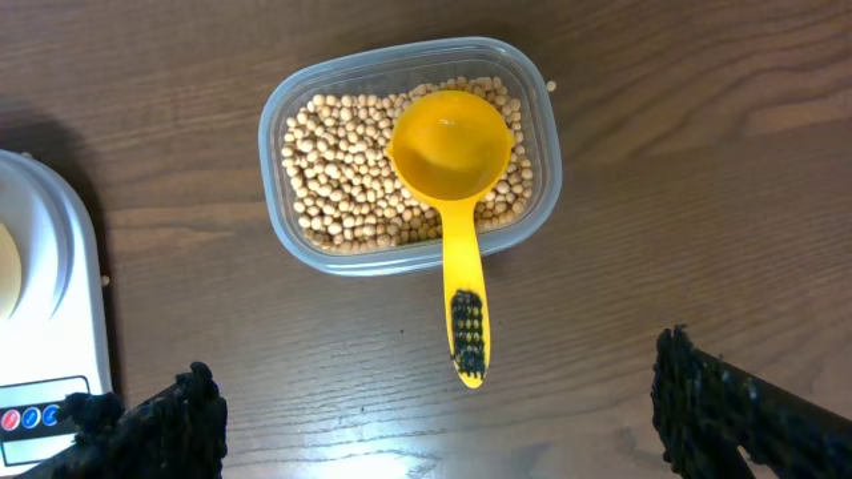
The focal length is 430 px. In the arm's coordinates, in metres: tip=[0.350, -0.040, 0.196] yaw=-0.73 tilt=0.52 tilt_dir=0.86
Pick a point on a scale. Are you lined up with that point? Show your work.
Scale: pixel (55, 354)
Going straight down, the gripper lands at: (426, 315)
Gap right in the picture ≈ -0.246 m
Gap up in the picture ≈ -0.027 m
Picture right, in the arm's axes = (cos(yaw), sin(yaw)) = (cos(-0.73), sin(-0.73)) = (0.745, -0.667)
Picture up, in the arm's axes = (-sin(yaw), cos(yaw)) = (0.667, 0.745)
Move = gap right × picture right + gap up × picture up = -0.246 × (0.745, -0.667) + (-0.027) × (0.667, 0.745) = (-0.201, 0.144) m
New position = tip + move = (0.350, -0.040) + (-0.201, 0.144) = (0.149, 0.104) m
Length of the move = √((-0.201)² + 0.144²) = 0.247 m
Lined up (within 0.02 m)? 0.247 ≥ 0.02, so no
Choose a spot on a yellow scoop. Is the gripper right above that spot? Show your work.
Yellow scoop: pixel (450, 140)
Going straight down, the gripper lands at: (426, 315)
Gap right in the picture ≈ 0.014 m
Gap up in the picture ≈ 0.105 m
Picture right, in the arm's axes = (cos(yaw), sin(yaw)) = (cos(-0.73), sin(-0.73)) = (0.745, -0.667)
Picture up, in the arm's axes = (-sin(yaw), cos(yaw)) = (0.667, 0.745)
Move = gap right × picture right + gap up × picture up = 0.014 × (0.745, -0.667) + 0.105 × (0.667, 0.745) = (0.080, 0.069) m
New position = tip + move = (0.350, -0.040) + (0.080, 0.069) = (0.430, 0.029) m
Length of the move = √(0.080² + 0.069²) = 0.106 m
Lined up (within 0.02 m)? 0.106 ≥ 0.02, so no
